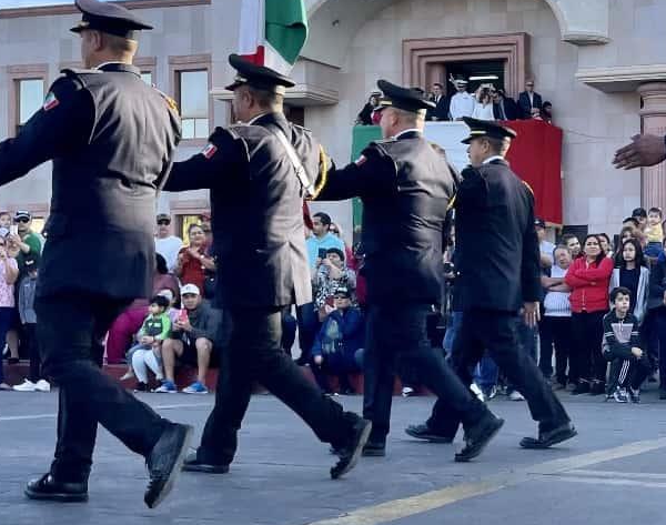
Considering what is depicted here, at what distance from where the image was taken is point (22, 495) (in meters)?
6.98

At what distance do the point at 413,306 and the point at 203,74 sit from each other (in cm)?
2734

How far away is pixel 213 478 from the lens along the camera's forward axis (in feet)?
24.9

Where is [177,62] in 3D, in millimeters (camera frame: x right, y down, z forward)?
(-3387, -4359, 35422)

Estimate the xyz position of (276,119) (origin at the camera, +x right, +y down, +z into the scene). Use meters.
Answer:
(-0.27, -0.69, 7.75)

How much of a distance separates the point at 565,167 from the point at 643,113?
6.78 ft

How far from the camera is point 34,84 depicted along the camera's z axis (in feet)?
123

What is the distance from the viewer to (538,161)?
3041 cm

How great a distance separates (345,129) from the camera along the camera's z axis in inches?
1328

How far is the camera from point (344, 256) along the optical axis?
18072 millimetres

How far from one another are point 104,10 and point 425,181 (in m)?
2.47

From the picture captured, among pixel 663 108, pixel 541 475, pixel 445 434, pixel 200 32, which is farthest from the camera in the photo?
pixel 200 32

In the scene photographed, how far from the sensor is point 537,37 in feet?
105

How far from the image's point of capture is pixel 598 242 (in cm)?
1652

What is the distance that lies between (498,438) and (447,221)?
1471mm

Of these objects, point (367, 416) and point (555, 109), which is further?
point (555, 109)

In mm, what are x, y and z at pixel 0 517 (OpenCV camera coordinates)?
(-1260, 971, 6320)

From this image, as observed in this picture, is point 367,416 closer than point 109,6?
No

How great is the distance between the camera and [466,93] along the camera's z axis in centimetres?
3103

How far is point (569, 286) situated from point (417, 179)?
837 centimetres

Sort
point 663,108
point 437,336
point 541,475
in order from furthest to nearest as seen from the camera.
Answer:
point 663,108 > point 437,336 > point 541,475

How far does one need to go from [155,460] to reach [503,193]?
3759 millimetres
